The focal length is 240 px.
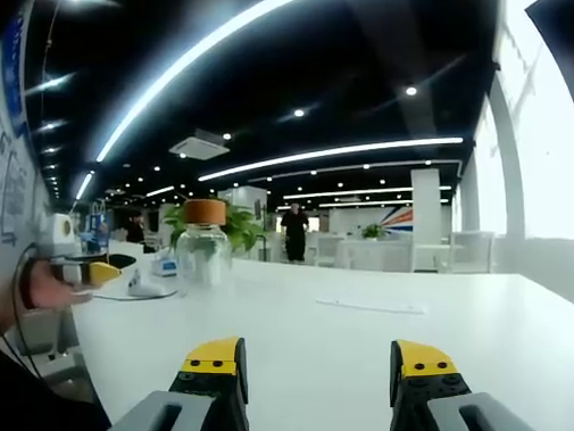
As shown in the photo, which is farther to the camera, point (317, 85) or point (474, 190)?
point (474, 190)

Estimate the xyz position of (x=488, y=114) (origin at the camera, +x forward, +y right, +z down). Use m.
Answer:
(2.198, 2.647, -1.445)

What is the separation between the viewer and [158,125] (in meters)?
3.555

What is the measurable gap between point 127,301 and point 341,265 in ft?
3.548

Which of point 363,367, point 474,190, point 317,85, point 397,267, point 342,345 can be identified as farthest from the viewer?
point 474,190

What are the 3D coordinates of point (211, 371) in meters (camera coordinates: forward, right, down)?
(0.074, -0.030, 0.058)

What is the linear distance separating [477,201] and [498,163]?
1.412 metres

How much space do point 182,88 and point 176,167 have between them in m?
2.740

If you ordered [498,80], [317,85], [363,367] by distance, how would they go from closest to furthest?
1. [363,367]
2. [498,80]
3. [317,85]

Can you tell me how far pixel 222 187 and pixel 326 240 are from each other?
3489mm

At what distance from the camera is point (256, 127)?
386.2 cm

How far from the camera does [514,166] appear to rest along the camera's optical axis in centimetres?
150.3

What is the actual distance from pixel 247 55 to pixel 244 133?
1823 mm

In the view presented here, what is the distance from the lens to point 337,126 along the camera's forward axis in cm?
369.9

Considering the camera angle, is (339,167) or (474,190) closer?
(474,190)

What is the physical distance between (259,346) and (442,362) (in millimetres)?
350

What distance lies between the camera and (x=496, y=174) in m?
2.133

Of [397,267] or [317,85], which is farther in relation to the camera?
[317,85]

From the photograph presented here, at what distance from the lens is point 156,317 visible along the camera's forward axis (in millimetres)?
435

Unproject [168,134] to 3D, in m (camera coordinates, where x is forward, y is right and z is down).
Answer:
(3.873, -2.200, -1.472)

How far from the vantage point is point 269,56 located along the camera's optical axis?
227.7cm

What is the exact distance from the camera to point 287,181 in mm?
5451

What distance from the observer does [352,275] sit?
1049 mm
